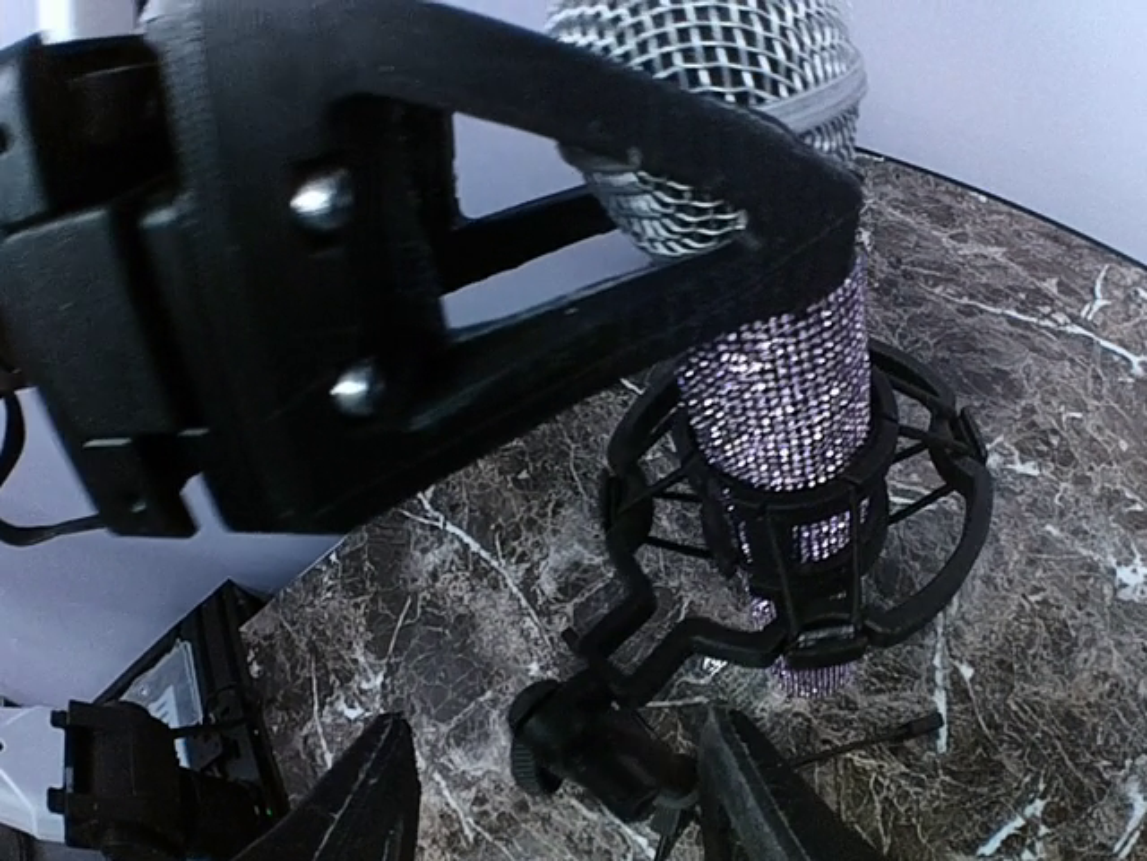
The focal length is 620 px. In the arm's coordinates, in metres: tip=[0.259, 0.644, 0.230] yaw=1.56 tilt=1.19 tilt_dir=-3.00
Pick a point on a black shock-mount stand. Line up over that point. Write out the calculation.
Black shock-mount stand: at (579, 727)
Spot straight below the gripper: (600, 765)
Offset right in the picture ≈ -0.003 m
Offset up in the picture ≈ 0.007 m
Picture right, in the arm's axes = (cos(yaw), sin(yaw)) = (cos(1.56), sin(1.56)) = (0.011, 1.000)
Picture up, in the arm's axes = (-sin(yaw), cos(yaw)) = (-1.000, 0.011)
Move = offset right × picture right + offset up × picture up = -0.003 × (0.011, 1.000) + 0.007 × (-1.000, 0.011) = (-0.007, -0.003) m
Goal = tip + move = (0.259, 0.644) + (-0.007, -0.003) = (0.252, 0.641) m
Distance to move = √((-0.007)² + (-0.003)²) = 0.008 m
Lined up to begin with (within 0.02 m)? 0.008 < 0.02, so yes
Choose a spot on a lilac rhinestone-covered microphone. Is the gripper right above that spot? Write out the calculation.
Lilac rhinestone-covered microphone: at (775, 395)
Spot straight below the gripper: (600, 765)
Offset right in the picture ≈ 0.046 m
Offset up in the picture ≈ 0.051 m
Picture right, in the arm's axes = (cos(yaw), sin(yaw)) = (cos(1.56), sin(1.56)) = (0.011, 1.000)
Picture up, in the arm's axes = (-sin(yaw), cos(yaw)) = (-1.000, 0.011)
Move = offset right × picture right + offset up × picture up = 0.046 × (0.011, 1.000) + 0.051 × (-1.000, 0.011) = (-0.050, 0.047) m
Goal = tip + move = (0.259, 0.644) + (-0.050, 0.047) = (0.209, 0.691) m
Distance to move = √((-0.050)² + 0.047²) = 0.069 m
Lined up (within 0.02 m)? 0.069 ≥ 0.02, so no
